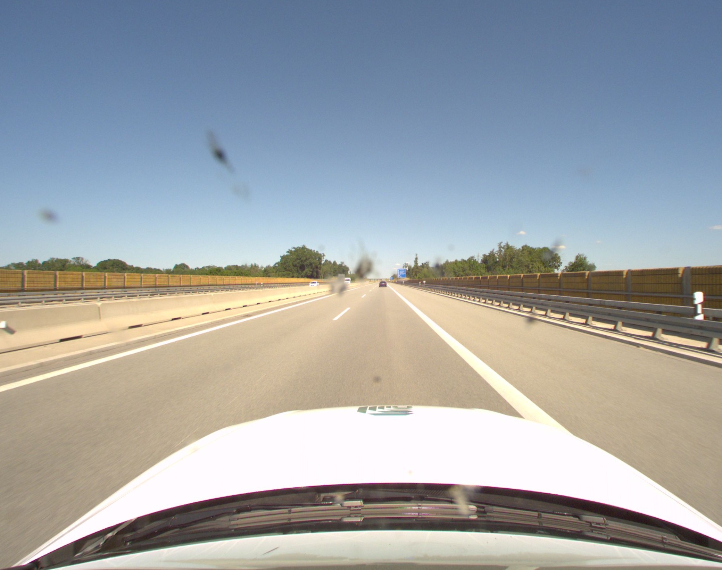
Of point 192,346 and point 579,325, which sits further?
point 579,325

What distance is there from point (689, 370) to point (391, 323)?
26.0 feet

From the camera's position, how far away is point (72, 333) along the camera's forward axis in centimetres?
852

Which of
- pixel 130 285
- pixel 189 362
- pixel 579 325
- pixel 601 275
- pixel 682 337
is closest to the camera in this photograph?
pixel 189 362

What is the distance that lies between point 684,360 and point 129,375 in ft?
31.8

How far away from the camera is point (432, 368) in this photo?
5.76m

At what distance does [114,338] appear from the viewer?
8.79m

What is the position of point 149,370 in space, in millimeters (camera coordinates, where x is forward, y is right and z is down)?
(6131, -3643, 1468)

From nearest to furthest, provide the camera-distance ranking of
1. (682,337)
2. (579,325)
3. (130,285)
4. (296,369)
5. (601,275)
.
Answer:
(296,369), (682,337), (579,325), (601,275), (130,285)

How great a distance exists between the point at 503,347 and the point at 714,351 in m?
3.82

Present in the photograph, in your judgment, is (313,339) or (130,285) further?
(130,285)

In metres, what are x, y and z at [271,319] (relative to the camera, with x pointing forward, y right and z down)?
(13.99, -3.60, 1.37)

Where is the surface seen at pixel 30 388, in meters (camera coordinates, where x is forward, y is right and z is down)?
(5.29, -4.83, 1.50)

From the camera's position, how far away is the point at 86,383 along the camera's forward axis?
17.8 feet

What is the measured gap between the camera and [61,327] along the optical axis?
27.4 feet

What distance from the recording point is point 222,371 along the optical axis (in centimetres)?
592

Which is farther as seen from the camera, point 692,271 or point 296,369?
point 692,271

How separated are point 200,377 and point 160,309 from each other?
7.61 m

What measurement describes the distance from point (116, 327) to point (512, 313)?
14.2m

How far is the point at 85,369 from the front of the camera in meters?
6.31

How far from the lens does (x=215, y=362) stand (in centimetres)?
659

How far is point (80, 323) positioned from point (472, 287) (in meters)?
25.8

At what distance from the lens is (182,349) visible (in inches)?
316
